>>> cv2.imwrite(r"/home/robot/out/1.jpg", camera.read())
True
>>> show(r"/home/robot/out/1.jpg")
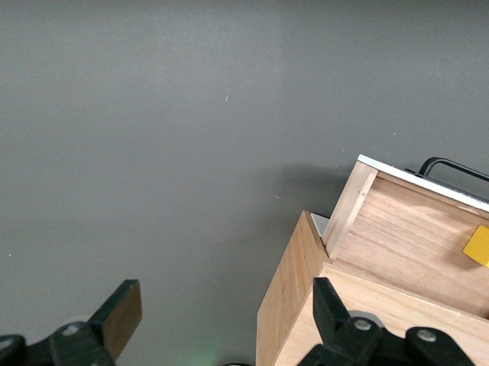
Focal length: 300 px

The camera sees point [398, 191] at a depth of 42.1 cm.
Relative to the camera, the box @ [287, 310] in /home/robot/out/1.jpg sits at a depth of 44.3 cm.
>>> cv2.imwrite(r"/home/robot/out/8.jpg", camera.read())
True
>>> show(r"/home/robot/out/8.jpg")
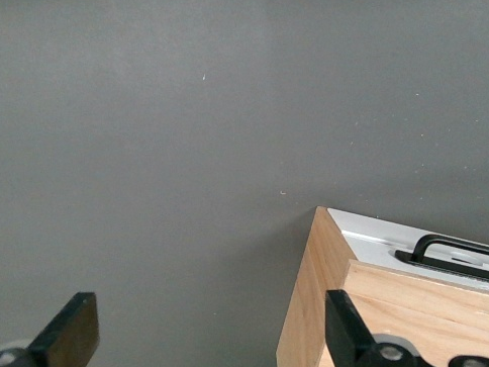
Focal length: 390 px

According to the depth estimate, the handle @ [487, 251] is 44.8 cm from the camera.
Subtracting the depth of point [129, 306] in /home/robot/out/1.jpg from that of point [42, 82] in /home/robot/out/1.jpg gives 40.1 cm.
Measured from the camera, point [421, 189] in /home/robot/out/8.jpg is 58.7 cm away.
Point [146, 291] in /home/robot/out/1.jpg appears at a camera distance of 64.8 cm.
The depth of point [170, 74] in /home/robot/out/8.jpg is 55.8 cm.
